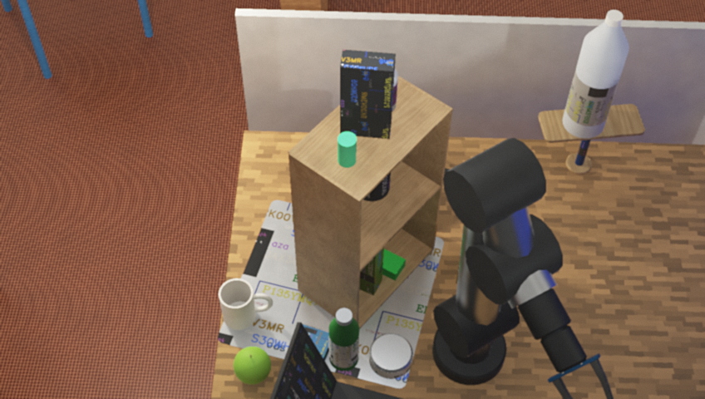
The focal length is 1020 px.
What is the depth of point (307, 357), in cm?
183.3
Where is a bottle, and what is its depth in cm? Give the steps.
Location: (343, 341)
Endpoints: (328, 339), (358, 339)
Span in the image = 358 − 328 = 30 px
Actual span ≈ 5.6 cm
Depth = focal length × actual span / span in the image = 1020 × 5.6 / 30 = 190.4 cm
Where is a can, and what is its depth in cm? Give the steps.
Location: (391, 356)
Endpoints: (391, 333), (391, 378)
Span in the image = 378 − 333 = 45 px
Actual span ≈ 8.8 cm
Depth = focal length × actual span / span in the image = 1020 × 8.8 / 45 = 199.5 cm
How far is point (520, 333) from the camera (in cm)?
203.5
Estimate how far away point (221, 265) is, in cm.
304.7
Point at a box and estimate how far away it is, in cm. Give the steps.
Location: (367, 93)
Endpoints: (340, 92), (392, 95)
Span in the image = √((392 − 340)² + (95 − 92)²) = 52 px
Actual span ≈ 8.5 cm
Depth = focal length × actual span / span in the image = 1020 × 8.5 / 52 = 166.7 cm
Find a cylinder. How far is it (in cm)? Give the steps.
Location: (347, 150)
Endpoints: (347, 131), (347, 167)
Span in the image = 167 − 131 = 36 px
Actual span ≈ 6.2 cm
Depth = focal length × actual span / span in the image = 1020 × 6.2 / 36 = 175.7 cm
